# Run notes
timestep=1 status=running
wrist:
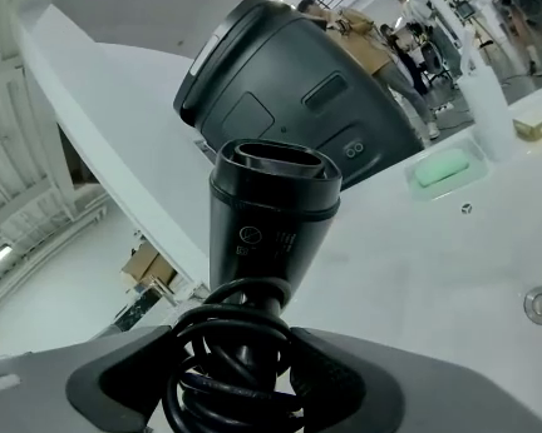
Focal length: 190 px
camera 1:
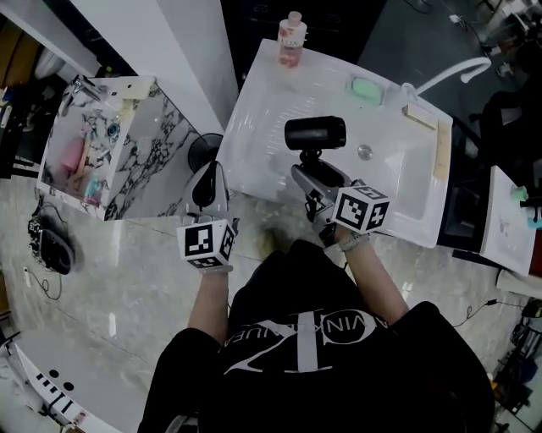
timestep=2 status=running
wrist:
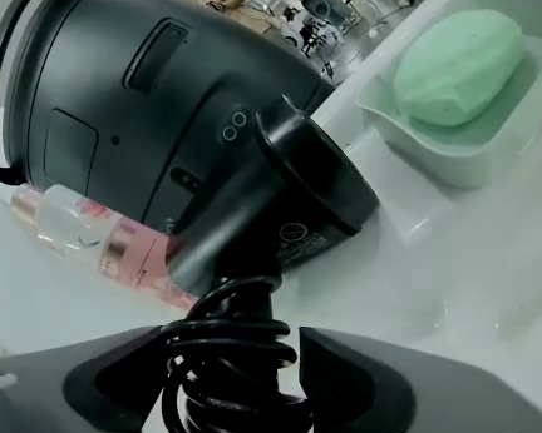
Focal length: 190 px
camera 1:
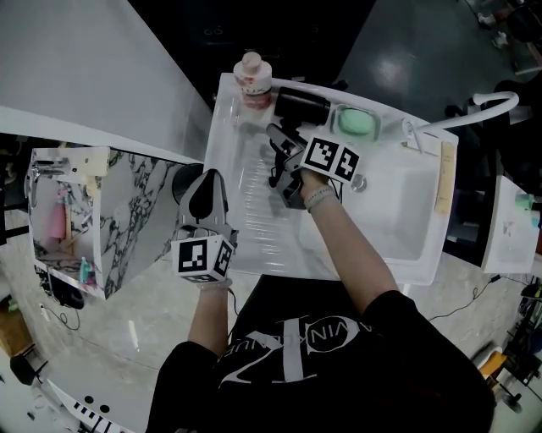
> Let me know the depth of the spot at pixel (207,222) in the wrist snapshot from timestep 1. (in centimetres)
approximately 49.3 centimetres
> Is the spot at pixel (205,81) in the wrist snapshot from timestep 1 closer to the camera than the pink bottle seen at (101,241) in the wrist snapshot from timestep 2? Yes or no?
no
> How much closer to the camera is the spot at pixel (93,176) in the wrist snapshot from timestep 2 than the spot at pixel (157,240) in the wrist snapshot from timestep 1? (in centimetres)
29.3 centimetres
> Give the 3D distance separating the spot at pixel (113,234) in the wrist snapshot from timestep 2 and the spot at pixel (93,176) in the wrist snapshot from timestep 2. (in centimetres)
approximately 26.6 centimetres
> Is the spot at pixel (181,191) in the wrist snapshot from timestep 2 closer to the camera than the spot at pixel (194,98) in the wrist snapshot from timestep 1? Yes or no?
yes
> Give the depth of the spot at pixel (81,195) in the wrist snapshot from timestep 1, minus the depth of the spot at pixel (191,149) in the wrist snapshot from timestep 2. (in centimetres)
177.6 centimetres
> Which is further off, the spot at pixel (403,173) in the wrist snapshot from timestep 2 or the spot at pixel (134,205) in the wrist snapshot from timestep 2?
the spot at pixel (134,205) in the wrist snapshot from timestep 2
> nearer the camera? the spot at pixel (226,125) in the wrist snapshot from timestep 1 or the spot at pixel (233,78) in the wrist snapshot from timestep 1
the spot at pixel (233,78) in the wrist snapshot from timestep 1
